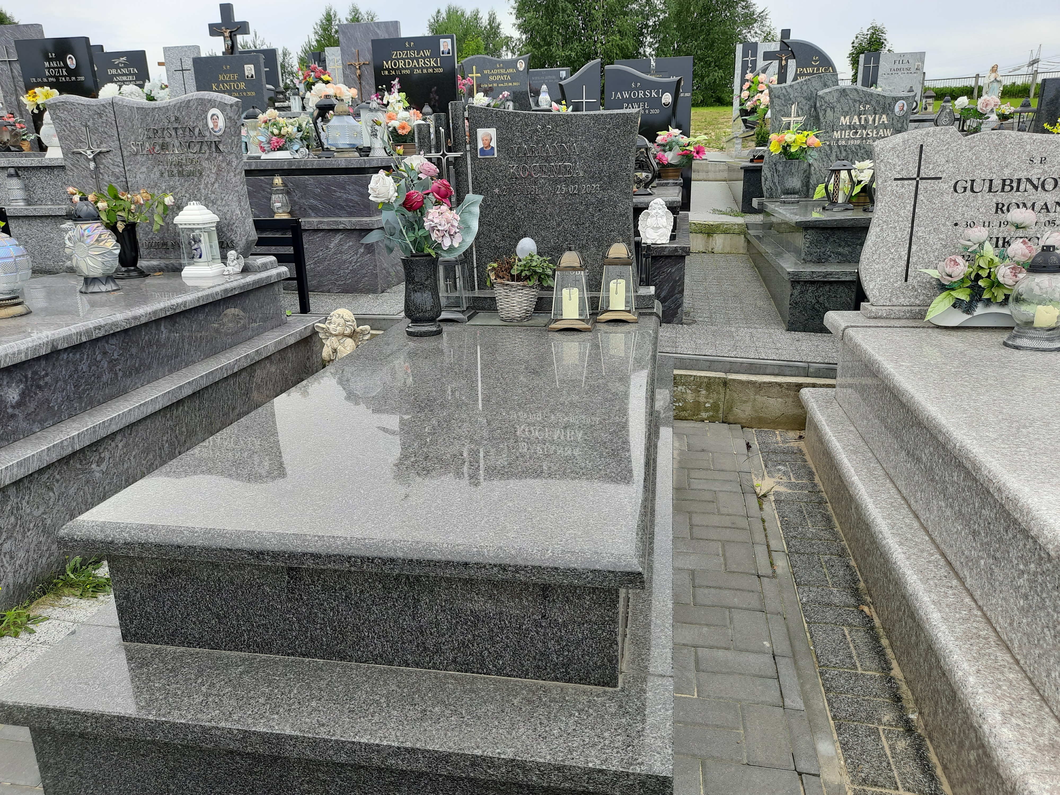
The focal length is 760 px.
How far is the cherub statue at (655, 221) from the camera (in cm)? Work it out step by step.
Opposite edges: (656, 197), (656, 244)
Physical span ≈ 26.5 cm
Span in the image = 244 - 197 = 47 px
Depth = focal length × physical span / span in the image = 760 × 26.5 / 47 = 428.5 cm
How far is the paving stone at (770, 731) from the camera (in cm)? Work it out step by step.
Opposite edges: (764, 705), (770, 767)
Physical span ≈ 13.9 cm
Span in the image = √((770 - 764)² + (767 - 705)²) = 62 px
Depth = focal length × physical span / span in the image = 760 × 13.9 / 62 = 170.4 cm
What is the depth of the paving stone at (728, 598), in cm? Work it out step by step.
Opposite edges: (694, 596), (761, 601)
Physical span ≈ 20.4 cm
Span in the image = √((761 - 694)² + (601 - 596)²) = 67 px
Depth = focal length × physical span / span in the image = 760 × 20.4 / 67 = 231.4 cm
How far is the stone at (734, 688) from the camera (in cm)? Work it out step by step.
Opposite edges: (696, 685), (780, 692)
Physical span ≈ 21.2 cm
Span in the image = √((780 - 696)² + (692 - 685)²) = 84 px
Depth = focal length × physical span / span in the image = 760 × 21.2 / 84 = 191.8 cm
